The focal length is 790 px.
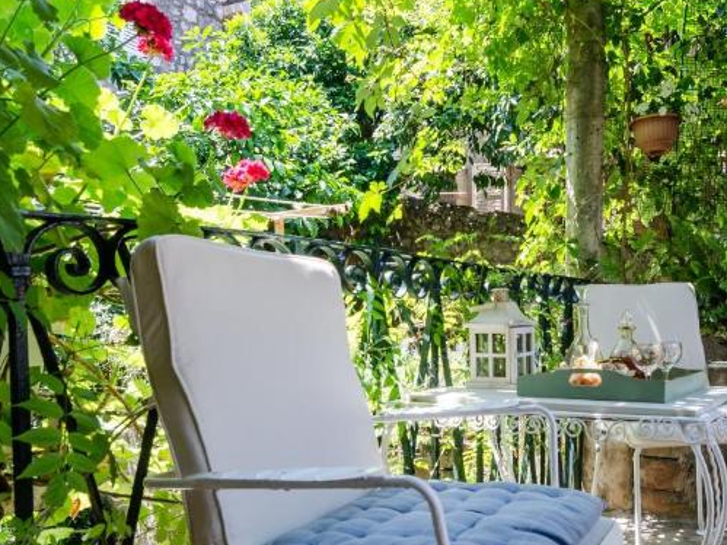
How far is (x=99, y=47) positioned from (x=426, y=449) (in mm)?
1915

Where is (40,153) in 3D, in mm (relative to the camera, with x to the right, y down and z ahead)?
(-561, -210, 1549)

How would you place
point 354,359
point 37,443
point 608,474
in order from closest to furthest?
1. point 37,443
2. point 354,359
3. point 608,474

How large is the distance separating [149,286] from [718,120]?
3.81 m

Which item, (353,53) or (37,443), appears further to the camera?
(353,53)

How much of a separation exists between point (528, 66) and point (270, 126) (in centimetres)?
339

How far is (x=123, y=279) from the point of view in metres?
1.38

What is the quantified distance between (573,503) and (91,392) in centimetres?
90

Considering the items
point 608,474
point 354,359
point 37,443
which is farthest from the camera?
point 608,474

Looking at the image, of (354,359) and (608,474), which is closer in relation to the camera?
(354,359)

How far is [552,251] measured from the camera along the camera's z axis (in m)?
4.20

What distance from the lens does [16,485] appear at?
123cm

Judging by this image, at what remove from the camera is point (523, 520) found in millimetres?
1303

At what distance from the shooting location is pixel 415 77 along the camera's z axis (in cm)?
491

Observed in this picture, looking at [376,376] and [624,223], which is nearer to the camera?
[376,376]

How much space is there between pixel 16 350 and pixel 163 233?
281mm

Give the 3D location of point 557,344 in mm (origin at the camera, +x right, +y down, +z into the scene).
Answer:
(848, 316, 3386)

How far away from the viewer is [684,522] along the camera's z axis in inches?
137

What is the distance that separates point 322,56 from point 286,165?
3180 millimetres

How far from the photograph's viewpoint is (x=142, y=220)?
1398 mm

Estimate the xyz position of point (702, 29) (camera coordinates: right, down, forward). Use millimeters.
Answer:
(1926, -1389, 4298)

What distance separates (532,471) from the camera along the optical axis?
119 inches

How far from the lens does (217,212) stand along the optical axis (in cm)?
215
